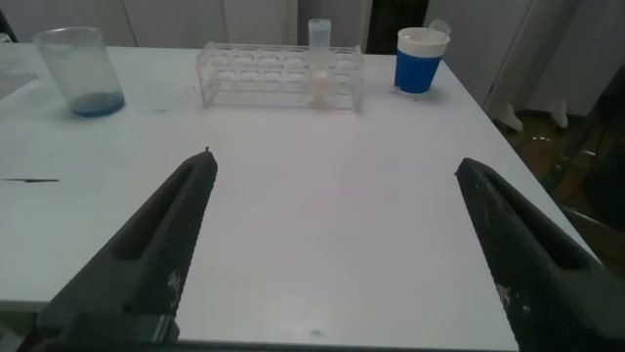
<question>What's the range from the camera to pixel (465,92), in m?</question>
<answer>0.542</answer>
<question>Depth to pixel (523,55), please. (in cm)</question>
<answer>150.3</answer>
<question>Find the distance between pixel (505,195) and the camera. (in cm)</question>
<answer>9.6</answer>
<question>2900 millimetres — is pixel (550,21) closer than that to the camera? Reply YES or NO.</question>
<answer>YES.</answer>
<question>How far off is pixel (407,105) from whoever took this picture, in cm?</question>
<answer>50.3</answer>
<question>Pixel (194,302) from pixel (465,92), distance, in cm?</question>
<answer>52.3</answer>
